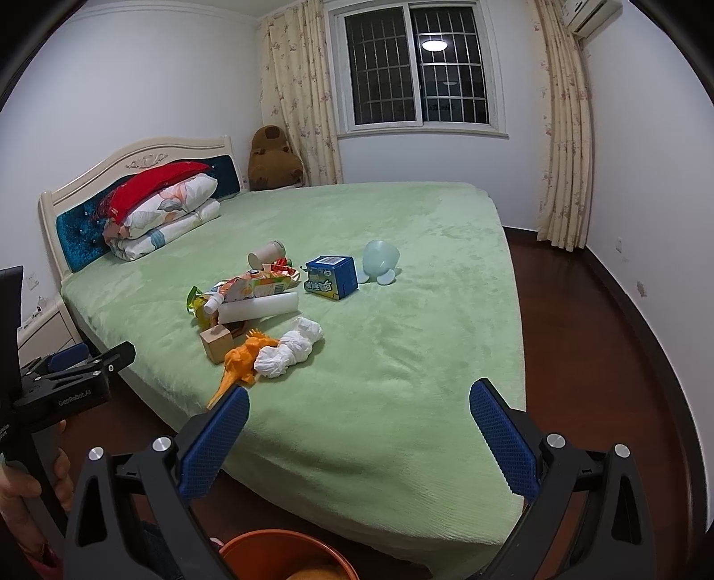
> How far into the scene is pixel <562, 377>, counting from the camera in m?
0.85 meters
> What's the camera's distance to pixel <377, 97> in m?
2.09 meters
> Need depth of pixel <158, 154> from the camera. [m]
1.35 meters
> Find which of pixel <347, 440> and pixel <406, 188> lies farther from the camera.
pixel <406, 188>
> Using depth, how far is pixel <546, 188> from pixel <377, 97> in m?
1.77 meters
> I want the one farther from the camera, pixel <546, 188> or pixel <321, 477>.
pixel <546, 188>
